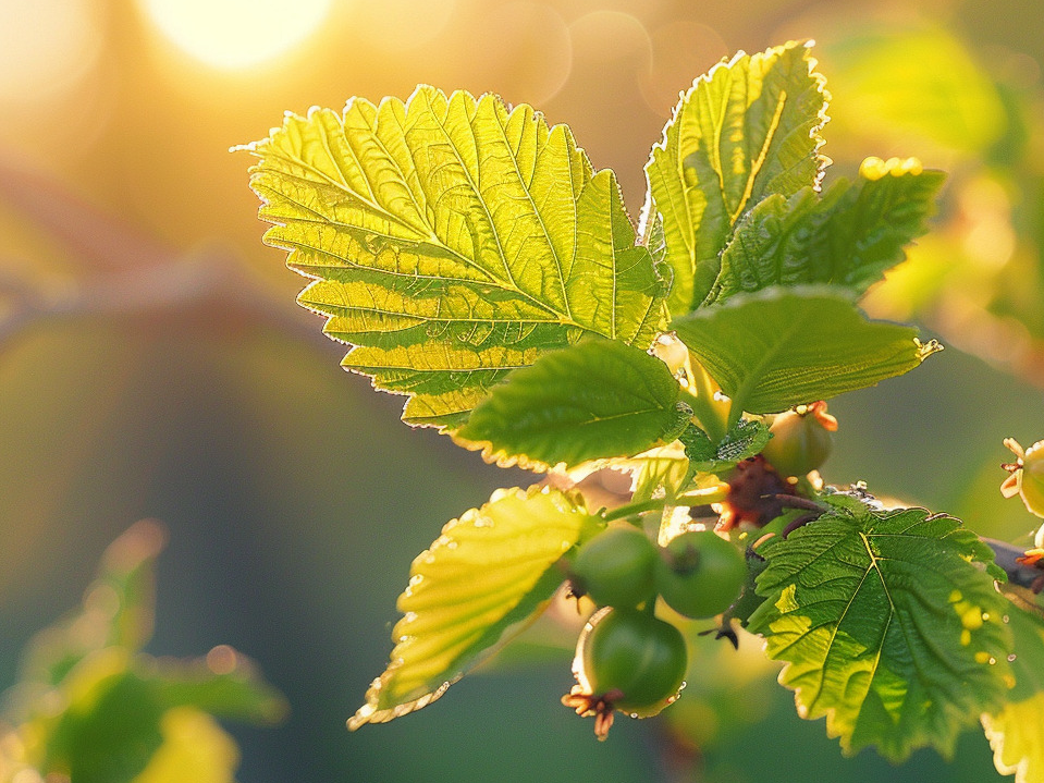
How far into the scene is the berry stem @ (668, 502), counting from the camera (centimeters)? A rough figure will do. -> 11 cm.
How far into the scene is the green leaf @ (451, 243), counting from the camera (centimeters)? A rough figure will do. -> 12 cm.
How far into the scene is the cluster of gooseberries @ (670, 577), counting from the camera (centimeters)? A rough figure will do. -> 10 cm.
How far into the scene is the small round fruit @ (631, 659), counting from the camera (centimeters)? A rough figure will do. -> 11 cm.
